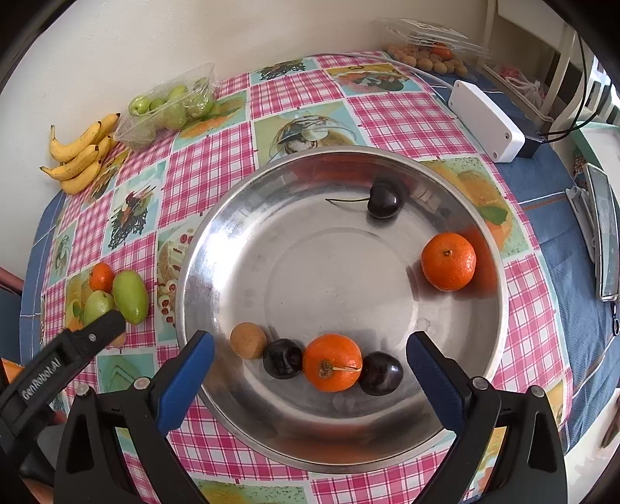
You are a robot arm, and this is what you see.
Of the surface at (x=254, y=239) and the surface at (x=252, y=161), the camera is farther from the surface at (x=252, y=161).
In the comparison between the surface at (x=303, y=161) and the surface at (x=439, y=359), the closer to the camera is the surface at (x=439, y=359).
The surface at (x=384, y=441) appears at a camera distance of 0.116m.
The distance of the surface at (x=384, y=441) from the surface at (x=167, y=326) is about 0.199m.
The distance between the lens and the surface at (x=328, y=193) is 0.198m.
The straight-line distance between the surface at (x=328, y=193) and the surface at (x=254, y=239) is 0.074m.
